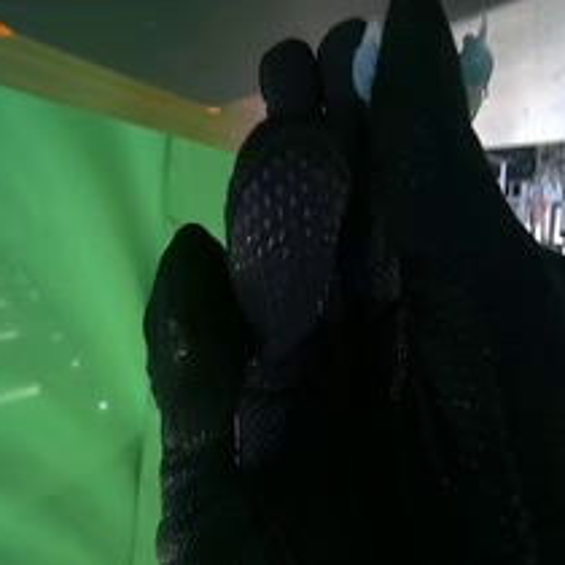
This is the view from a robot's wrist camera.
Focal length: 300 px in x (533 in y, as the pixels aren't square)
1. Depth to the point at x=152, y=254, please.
Roughly 114.9 cm
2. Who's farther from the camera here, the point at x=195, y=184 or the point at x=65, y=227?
The point at x=195, y=184
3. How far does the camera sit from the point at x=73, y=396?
Roughly 100.0 cm
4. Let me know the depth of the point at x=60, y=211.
Roughly 93.7 cm
